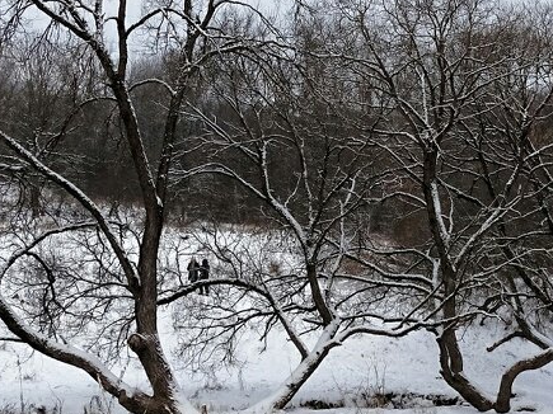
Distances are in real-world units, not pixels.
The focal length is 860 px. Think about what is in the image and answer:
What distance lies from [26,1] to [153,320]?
525cm

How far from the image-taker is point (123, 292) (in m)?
16.2

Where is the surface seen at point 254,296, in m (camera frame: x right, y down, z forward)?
(-0.36, 1.69, 16.78)

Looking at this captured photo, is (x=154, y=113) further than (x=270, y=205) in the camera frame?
Yes

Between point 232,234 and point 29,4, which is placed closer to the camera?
point 29,4

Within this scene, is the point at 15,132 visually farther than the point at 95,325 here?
No

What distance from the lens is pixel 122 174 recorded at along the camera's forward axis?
17.3 meters

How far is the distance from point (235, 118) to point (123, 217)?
3355 millimetres

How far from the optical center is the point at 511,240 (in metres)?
15.3

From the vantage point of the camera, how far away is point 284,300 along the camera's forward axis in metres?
16.1

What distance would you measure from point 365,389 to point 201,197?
203 inches

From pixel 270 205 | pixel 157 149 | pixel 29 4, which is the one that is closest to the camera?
pixel 29 4

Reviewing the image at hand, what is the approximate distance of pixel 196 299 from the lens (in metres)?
16.5

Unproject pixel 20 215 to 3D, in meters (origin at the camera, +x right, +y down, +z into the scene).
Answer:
(-3.97, 0.09, 14.34)

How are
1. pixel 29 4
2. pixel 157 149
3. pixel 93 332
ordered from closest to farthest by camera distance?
1. pixel 29 4
2. pixel 93 332
3. pixel 157 149

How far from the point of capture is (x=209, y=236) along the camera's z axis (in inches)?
718

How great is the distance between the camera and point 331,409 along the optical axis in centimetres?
1611

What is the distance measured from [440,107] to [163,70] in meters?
4.72

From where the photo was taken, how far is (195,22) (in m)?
13.5

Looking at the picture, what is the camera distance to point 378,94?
15.6m

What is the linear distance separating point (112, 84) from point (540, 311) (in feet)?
36.2

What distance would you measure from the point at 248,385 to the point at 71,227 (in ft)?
20.1

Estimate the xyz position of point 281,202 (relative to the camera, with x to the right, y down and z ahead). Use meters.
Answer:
(0.13, -0.10, 16.70)
